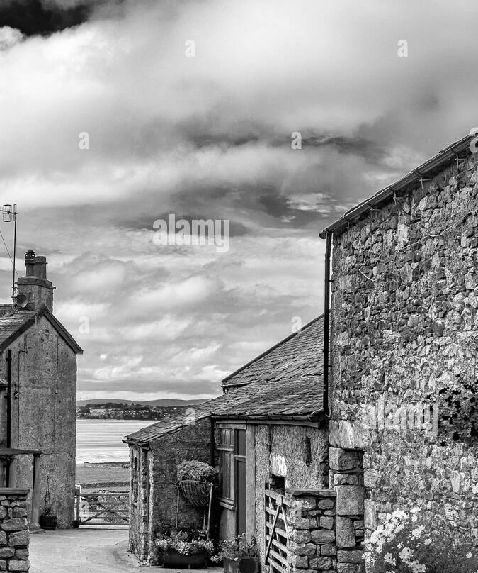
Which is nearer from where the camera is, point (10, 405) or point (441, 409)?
point (441, 409)

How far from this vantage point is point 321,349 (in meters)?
20.9

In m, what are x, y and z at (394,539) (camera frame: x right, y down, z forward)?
(1.41, 2.30, 8.45)

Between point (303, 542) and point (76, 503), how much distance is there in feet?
77.6

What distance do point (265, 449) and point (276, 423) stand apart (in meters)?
1.49

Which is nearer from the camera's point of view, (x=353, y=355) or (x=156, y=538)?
(x=353, y=355)

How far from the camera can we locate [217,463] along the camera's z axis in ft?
76.6

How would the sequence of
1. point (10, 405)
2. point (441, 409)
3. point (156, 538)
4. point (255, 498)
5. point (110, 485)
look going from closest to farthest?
point (441, 409)
point (255, 498)
point (156, 538)
point (10, 405)
point (110, 485)

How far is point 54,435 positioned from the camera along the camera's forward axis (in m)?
33.3

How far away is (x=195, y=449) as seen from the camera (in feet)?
77.2

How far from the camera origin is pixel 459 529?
29.7 feet

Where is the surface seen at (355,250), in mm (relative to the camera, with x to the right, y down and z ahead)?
(1562, -484, 12413)

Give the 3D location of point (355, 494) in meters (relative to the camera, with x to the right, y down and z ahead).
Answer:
(1.60, 2.87, 12.80)

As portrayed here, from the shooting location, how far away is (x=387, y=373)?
11158 mm

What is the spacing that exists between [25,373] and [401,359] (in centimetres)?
2405

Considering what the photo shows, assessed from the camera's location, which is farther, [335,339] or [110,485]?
[110,485]

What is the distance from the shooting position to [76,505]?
3485 centimetres

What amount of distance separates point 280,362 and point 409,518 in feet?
49.7

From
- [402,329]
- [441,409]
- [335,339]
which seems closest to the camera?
[441,409]

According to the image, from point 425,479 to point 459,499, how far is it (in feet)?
3.11

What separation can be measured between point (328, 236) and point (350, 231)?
66cm

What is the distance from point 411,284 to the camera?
10487 mm

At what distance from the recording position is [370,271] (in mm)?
11791
